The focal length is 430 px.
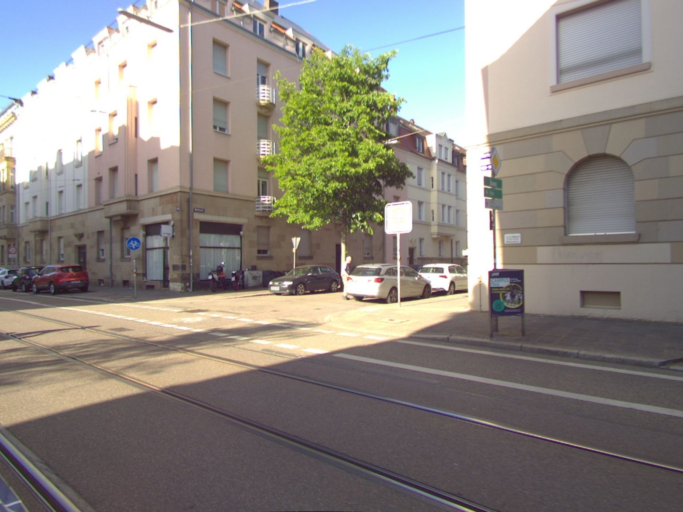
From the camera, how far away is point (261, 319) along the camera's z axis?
11.3 meters

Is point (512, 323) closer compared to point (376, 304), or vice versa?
point (512, 323)

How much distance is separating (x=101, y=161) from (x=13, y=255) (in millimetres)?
15707

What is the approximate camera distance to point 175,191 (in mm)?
21535

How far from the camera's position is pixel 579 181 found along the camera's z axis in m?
10.7

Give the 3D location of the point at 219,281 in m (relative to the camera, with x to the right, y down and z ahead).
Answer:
(-6.43, 1.32, 21.95)

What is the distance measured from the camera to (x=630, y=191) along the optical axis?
399 inches

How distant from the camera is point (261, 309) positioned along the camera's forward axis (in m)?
13.9

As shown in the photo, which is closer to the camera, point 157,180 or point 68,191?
point 157,180

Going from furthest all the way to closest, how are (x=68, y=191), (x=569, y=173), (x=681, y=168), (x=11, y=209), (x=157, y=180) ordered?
1. (x=11, y=209)
2. (x=68, y=191)
3. (x=157, y=180)
4. (x=569, y=173)
5. (x=681, y=168)

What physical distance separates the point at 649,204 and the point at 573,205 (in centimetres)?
153

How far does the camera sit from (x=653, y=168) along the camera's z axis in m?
9.61

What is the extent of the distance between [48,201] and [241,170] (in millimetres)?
20307

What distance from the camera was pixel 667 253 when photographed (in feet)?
31.1

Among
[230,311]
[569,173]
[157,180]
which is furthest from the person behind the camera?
[157,180]

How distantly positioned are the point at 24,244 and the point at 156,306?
32.4 meters

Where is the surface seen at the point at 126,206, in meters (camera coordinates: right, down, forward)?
(-12.38, -2.75, 23.85)

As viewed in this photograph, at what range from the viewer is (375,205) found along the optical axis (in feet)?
76.4

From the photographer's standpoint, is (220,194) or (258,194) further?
(258,194)

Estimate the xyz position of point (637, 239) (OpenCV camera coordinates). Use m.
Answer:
(6.51, -0.35, 9.81)

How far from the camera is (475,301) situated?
14.7 meters

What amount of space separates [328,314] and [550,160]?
7140 mm

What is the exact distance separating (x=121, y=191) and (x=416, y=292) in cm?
1780
